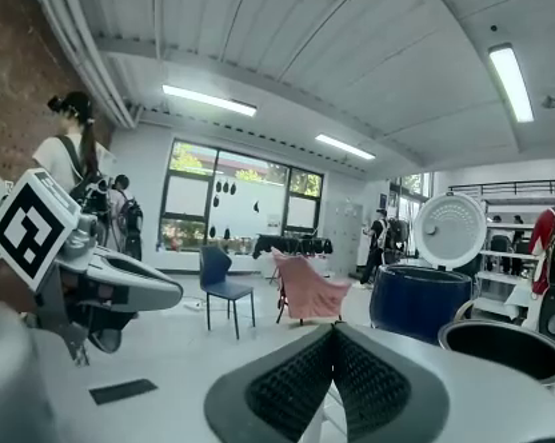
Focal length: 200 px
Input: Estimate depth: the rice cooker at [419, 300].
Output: 1.2 ft
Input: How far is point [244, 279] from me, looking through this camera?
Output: 13.0 ft
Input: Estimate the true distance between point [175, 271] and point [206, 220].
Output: 3.7 ft
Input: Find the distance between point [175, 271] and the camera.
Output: 12.6 ft
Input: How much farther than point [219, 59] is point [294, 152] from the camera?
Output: 7.7 ft
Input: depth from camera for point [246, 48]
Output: 6.0 ft
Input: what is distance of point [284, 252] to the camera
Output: 11.1 ft
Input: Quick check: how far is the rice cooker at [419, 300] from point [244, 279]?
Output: 12.6 ft
